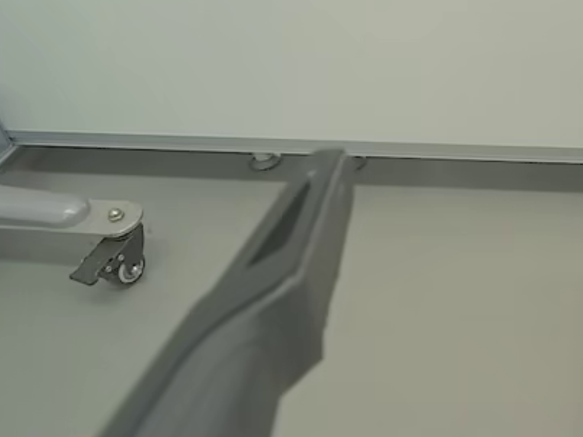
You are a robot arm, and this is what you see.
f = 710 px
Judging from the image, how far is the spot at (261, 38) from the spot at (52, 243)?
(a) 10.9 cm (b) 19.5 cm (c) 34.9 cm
(c)
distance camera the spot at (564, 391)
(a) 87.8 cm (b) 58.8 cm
(b)
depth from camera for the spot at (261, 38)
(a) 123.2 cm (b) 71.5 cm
(b)
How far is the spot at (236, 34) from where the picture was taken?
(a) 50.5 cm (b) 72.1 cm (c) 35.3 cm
(b)
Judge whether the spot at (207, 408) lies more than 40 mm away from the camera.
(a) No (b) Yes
(b)
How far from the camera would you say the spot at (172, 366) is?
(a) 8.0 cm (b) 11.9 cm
(a)
